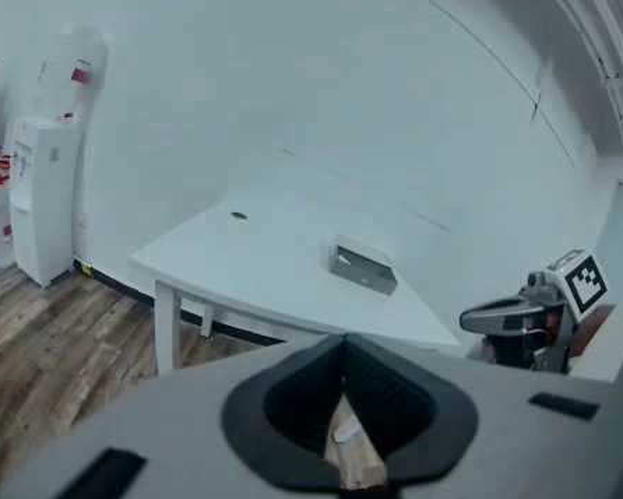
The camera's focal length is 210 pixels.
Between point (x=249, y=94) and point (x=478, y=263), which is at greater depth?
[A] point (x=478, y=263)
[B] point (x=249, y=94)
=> A
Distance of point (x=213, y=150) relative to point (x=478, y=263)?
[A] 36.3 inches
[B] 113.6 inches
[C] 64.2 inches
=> C
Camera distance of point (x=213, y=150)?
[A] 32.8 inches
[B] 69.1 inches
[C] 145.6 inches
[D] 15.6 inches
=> A
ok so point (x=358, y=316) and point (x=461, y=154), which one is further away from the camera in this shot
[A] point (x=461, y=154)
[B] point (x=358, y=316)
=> A
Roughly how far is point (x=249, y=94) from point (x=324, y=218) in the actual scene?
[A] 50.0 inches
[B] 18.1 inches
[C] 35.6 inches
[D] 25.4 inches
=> D
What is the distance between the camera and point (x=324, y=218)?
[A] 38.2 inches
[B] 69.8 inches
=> A
